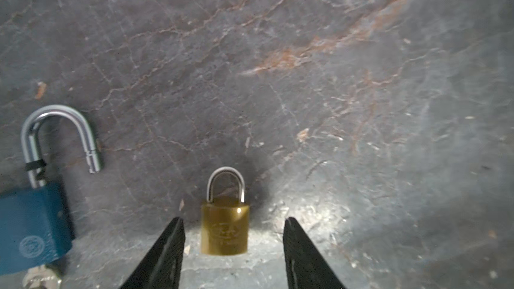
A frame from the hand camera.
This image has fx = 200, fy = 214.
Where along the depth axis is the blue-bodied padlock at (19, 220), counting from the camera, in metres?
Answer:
0.096 m.
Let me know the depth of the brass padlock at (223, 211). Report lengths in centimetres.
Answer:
10.2 cm.
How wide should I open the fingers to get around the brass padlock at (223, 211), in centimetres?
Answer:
2.5 cm.
